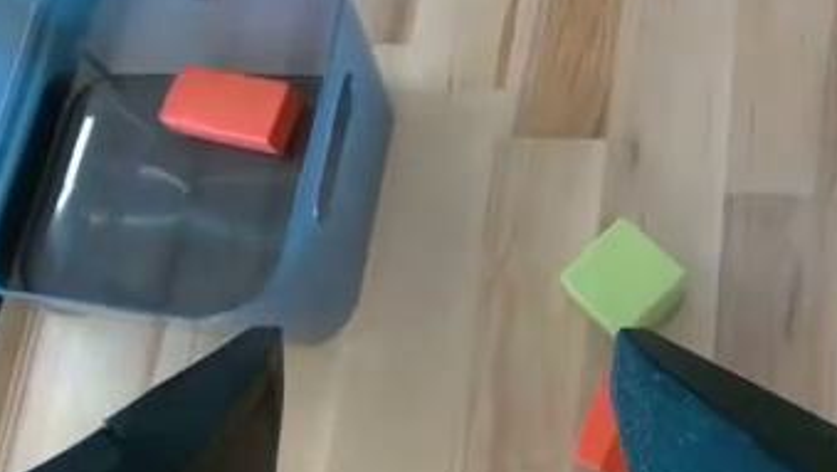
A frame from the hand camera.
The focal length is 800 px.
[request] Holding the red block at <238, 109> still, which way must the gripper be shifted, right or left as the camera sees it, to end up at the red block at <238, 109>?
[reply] left
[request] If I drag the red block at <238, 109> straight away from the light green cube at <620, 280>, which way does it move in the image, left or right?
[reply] left
